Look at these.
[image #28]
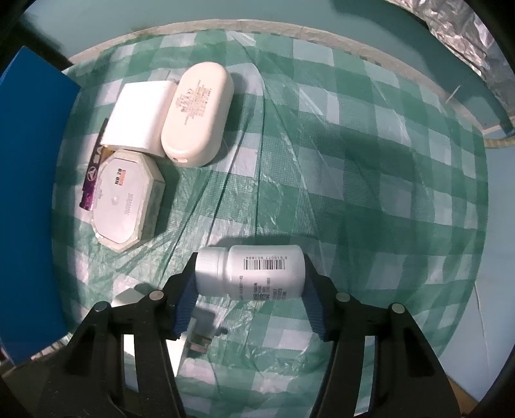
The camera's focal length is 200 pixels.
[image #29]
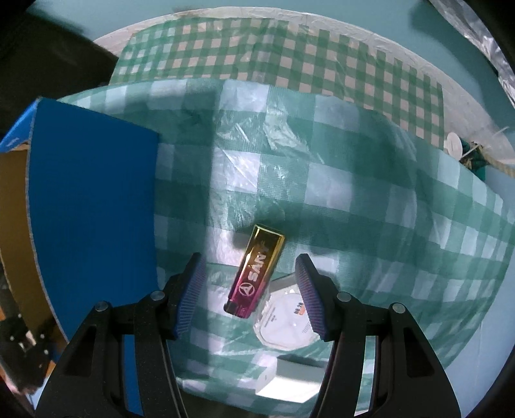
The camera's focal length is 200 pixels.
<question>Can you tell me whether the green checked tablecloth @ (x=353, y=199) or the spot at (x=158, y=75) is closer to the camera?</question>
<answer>The green checked tablecloth @ (x=353, y=199)</answer>
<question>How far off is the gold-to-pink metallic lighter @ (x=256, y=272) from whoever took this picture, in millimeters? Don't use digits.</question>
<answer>One hundred thirty-seven millimetres</answer>
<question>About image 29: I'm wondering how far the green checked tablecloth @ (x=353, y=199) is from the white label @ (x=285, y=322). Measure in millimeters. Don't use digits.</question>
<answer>One hundred three millimetres</answer>
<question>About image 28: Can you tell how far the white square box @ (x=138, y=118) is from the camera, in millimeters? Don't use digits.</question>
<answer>One hundred three millimetres</answer>
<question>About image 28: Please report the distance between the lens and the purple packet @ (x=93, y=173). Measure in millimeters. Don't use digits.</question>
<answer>One hundred nineteen millimetres</answer>
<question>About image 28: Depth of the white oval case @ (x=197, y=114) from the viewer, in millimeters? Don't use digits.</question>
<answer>One hundred two millimetres</answer>
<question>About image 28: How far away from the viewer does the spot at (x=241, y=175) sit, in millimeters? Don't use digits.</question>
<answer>One hundred twenty-six millimetres</answer>
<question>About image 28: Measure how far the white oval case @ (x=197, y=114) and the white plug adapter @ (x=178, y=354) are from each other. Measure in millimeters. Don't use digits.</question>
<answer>One hundred forty-eight millimetres</answer>
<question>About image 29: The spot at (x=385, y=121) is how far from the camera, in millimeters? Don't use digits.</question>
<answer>One hundred fifteen millimetres</answer>
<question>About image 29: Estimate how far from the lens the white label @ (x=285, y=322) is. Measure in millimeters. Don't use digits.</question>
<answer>One hundred twenty-eight millimetres</answer>
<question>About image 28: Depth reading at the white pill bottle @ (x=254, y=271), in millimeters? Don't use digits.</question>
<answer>Ninety-seven millimetres</answer>
